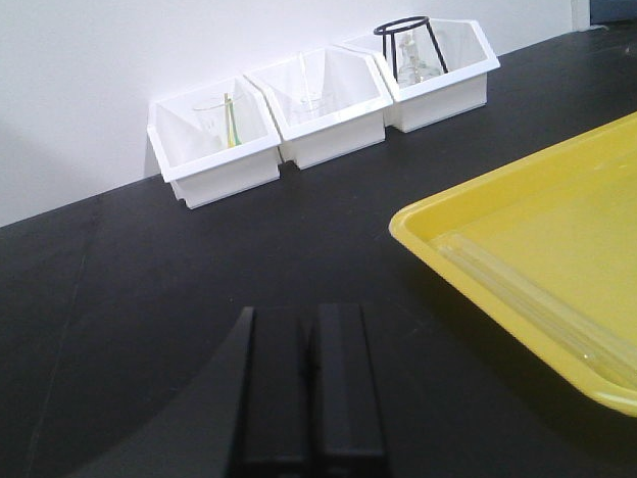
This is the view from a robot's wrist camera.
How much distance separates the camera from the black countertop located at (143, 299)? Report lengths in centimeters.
About 50.5 centimeters.
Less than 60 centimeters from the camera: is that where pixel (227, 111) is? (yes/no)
No.
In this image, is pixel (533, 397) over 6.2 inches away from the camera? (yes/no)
Yes.
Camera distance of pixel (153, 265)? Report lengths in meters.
Looks like 0.563 meters.
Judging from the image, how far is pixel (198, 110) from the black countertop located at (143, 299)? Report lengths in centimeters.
Roughly 40.6 centimeters.
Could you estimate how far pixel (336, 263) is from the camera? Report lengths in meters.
Pixel (336, 263) sits about 0.472 meters away.
